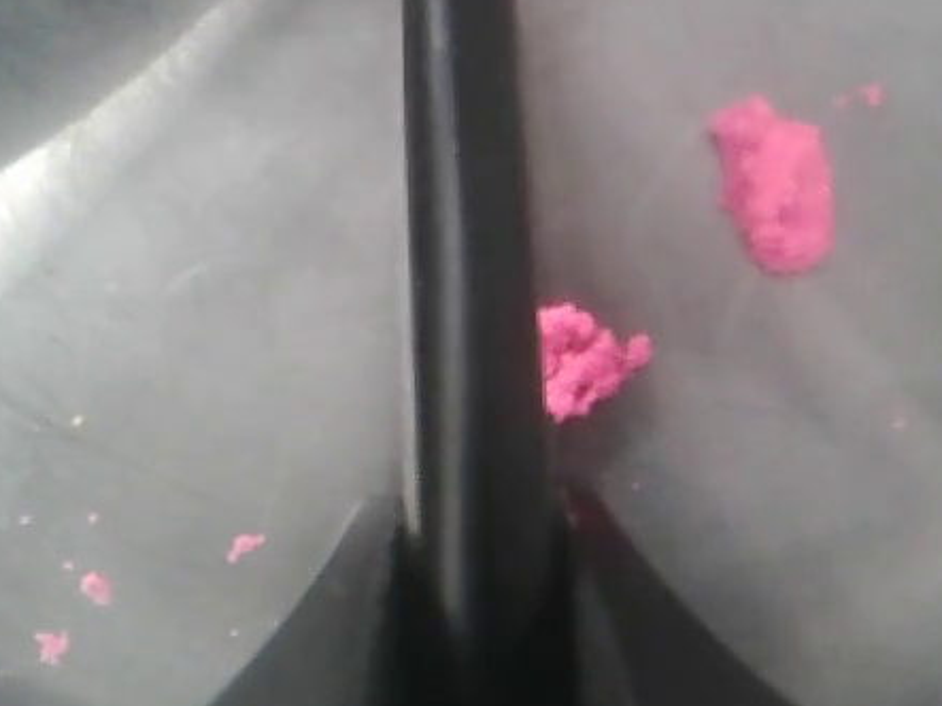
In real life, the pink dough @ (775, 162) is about 2.2 cm long.
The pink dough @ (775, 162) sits 13.4 cm from the camera.
